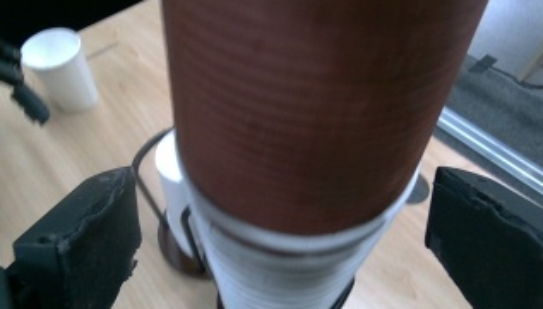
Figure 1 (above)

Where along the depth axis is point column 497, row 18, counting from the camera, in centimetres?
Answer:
176.3 centimeters
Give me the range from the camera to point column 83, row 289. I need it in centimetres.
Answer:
6.6 centimeters
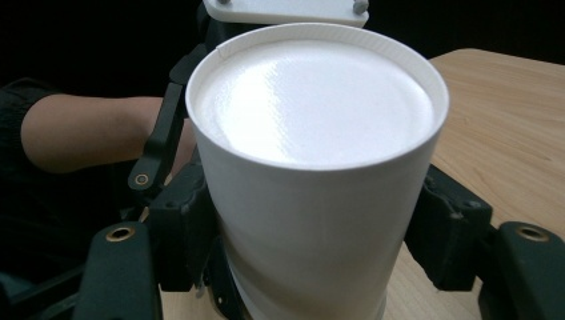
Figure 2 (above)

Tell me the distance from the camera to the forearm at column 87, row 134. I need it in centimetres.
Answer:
26.3 centimeters
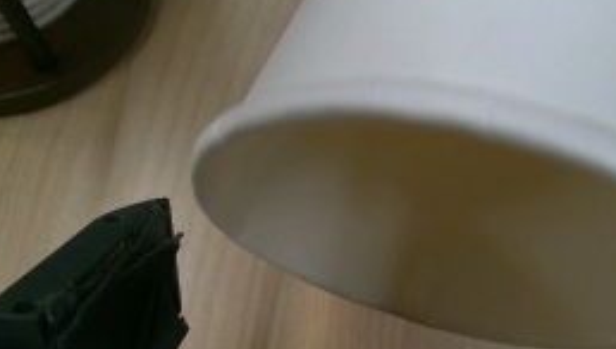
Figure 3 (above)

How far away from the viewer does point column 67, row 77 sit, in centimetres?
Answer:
18.5 centimeters
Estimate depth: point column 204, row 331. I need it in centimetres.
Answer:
16.5 centimeters
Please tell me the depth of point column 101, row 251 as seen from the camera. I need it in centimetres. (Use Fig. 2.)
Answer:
5.8 centimeters
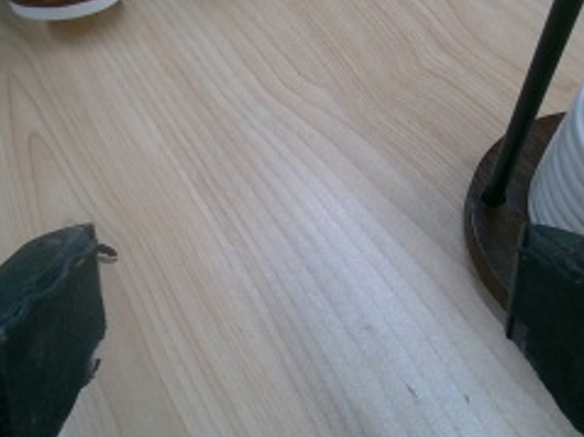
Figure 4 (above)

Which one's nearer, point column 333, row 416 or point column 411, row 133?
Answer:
point column 333, row 416
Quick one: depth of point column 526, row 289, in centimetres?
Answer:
9.4 centimeters
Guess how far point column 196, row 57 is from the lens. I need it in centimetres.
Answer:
27.1 centimeters
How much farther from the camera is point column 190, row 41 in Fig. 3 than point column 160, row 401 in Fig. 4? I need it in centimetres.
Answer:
2.9 centimeters
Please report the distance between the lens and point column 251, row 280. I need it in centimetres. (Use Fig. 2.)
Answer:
7.7 centimeters
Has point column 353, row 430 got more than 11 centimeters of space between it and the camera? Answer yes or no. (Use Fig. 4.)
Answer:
yes
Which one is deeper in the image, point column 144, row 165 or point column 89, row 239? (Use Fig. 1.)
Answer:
point column 144, row 165
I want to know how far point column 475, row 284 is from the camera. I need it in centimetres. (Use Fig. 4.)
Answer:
19.5 centimeters
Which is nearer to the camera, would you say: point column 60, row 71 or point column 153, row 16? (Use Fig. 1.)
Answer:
point column 60, row 71
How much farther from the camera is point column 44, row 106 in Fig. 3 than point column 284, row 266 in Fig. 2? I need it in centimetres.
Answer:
12.4 centimeters
